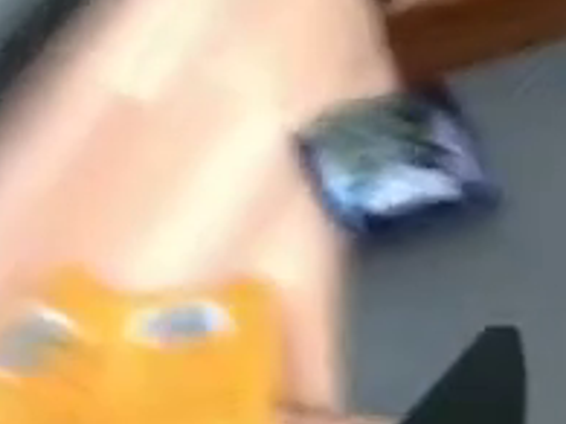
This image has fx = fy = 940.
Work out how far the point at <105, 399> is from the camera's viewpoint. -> 34.3cm or so.
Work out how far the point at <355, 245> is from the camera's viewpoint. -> 35.3cm or so.
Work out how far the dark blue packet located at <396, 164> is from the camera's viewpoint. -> 34.3cm or so.
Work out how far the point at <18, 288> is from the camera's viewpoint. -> 38.3cm or so.
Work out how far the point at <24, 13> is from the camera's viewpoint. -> 42.2cm or so.
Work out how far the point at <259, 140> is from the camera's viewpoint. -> 38.5cm or so.
